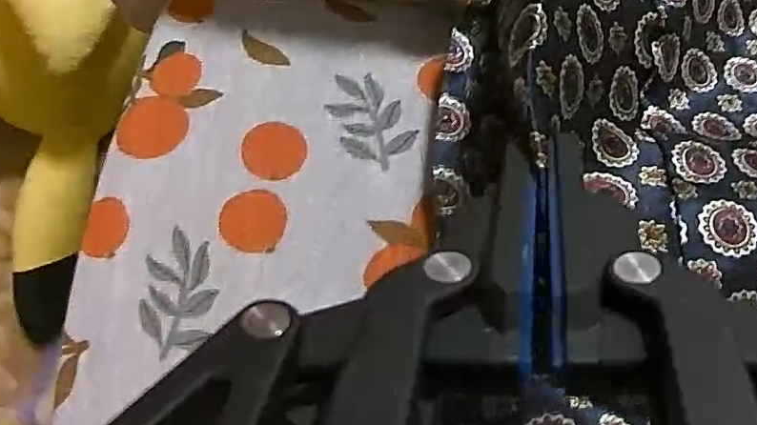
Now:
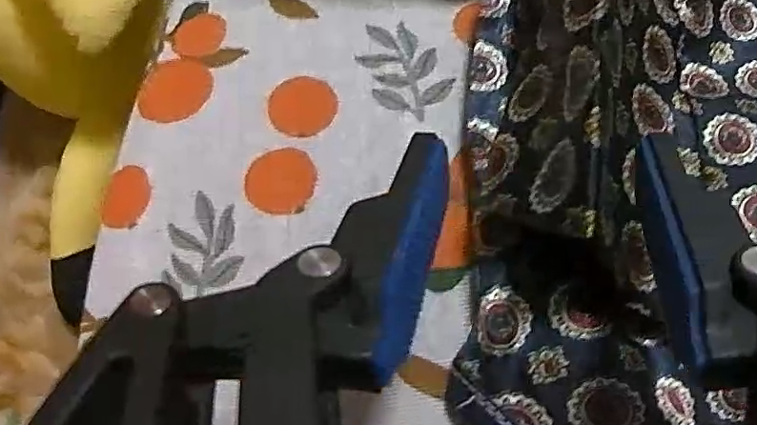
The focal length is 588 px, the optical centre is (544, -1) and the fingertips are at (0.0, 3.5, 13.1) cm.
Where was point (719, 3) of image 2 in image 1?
[683, 51]
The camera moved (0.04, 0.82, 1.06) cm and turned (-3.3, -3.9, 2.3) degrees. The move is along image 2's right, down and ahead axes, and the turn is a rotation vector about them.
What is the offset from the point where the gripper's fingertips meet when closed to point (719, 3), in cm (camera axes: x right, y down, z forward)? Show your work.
Same point in image 1: (683, 51)
Lens distortion: small
With the camera's turn undone = (683, 51) rotated by (3.3, 3.9, -2.3) degrees = (727, 11)
Disparity in x = 727 - 719 = 8 px, too small to triangulate
Estimated depth: about 18.0 cm
Right of the camera = (x - centre x) * depth / focal length = (719 - 544) * 18.0 / 588 = 5.4 cm
Down from the camera = (y - centre y) * depth / focal length = (3 - (-1)) * 18.0 / 588 = 0.1 cm
Offset = (right, down, depth) - fingertips = (5.4, 0.1, 18.0) - (0.0, 3.5, 13.1) = (5.4, -3.4, 4.9) cm
Between the fingers? no
